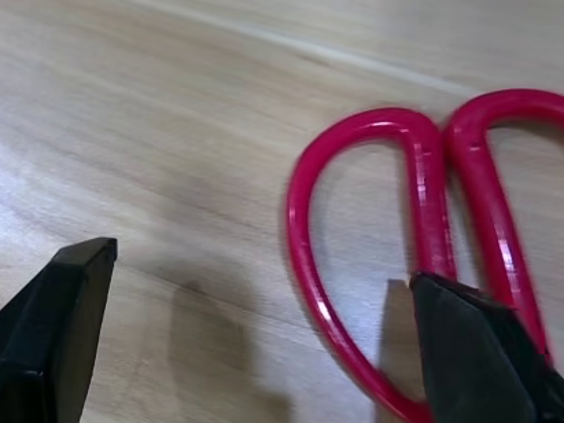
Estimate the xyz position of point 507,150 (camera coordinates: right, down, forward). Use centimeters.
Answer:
(6.0, -1.6, 15.2)

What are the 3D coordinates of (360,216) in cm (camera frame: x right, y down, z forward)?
(2.1, 0.1, 14.8)

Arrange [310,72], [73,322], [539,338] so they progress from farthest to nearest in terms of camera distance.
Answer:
1. [310,72]
2. [539,338]
3. [73,322]

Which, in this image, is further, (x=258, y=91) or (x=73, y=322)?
(x=258, y=91)

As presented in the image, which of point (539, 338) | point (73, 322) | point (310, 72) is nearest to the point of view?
point (73, 322)

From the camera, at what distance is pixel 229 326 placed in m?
0.142

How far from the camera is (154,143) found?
0.513ft

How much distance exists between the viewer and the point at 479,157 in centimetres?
14.4

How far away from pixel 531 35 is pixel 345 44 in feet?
0.170

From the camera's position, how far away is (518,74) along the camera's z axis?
15.9cm

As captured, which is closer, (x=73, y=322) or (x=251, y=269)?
(x=73, y=322)

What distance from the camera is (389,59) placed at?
16.1 centimetres

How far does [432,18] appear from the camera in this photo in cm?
16.4

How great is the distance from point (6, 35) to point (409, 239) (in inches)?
5.43

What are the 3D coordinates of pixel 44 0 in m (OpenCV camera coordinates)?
(-0.076, -0.067, 0.171)

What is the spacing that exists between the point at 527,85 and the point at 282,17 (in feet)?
0.236

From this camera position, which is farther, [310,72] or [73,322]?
[310,72]

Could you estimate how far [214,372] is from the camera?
0.138 metres

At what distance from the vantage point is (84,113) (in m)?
0.160

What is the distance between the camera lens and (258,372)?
0.453ft

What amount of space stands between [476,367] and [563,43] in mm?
107

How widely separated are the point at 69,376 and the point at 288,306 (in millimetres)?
69
